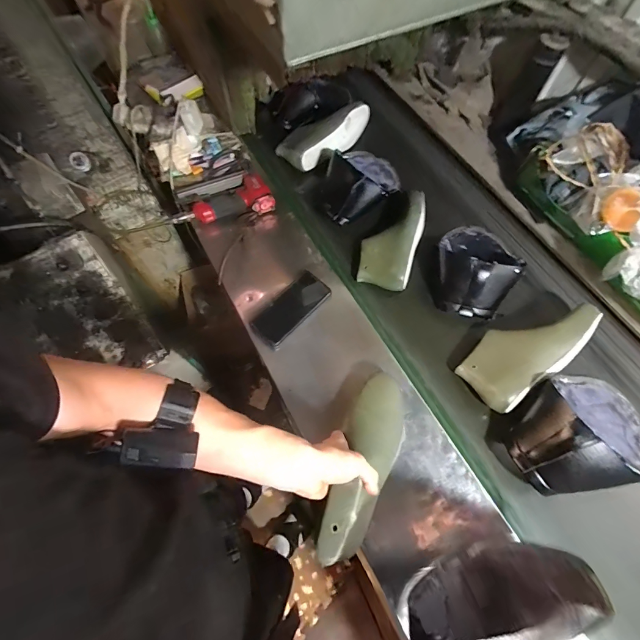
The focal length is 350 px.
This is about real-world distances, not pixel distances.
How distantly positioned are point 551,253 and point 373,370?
611mm

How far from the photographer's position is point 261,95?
3.631 feet

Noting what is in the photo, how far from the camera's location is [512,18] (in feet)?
2.80

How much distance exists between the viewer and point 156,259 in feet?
4.34

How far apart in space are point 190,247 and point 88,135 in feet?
1.60

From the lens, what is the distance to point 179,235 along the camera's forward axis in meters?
1.34

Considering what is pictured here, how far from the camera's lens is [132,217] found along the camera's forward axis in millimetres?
1161

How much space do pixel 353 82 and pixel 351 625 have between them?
175.4 centimetres

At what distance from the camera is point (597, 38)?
724 millimetres

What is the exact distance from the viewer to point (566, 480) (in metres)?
0.56

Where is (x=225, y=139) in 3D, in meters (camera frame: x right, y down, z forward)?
(-0.299, -0.571, 1.108)

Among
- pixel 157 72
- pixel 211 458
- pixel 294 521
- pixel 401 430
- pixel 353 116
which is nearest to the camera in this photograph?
pixel 211 458

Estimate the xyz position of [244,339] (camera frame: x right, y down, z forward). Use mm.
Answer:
(-346, 91, 1603)

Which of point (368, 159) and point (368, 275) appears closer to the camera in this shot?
point (368, 275)

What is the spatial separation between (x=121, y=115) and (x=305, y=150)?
0.74 m

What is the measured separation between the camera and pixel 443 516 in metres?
0.67

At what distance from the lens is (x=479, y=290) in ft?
2.30

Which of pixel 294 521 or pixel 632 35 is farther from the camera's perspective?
pixel 294 521

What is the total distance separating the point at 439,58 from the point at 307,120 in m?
0.50

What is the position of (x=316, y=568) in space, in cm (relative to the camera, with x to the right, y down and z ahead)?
(-1.2, 86.9, 122.2)

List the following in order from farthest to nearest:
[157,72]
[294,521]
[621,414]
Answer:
[157,72] > [294,521] > [621,414]

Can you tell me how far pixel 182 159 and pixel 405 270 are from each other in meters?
0.71

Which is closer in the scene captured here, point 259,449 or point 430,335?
point 259,449
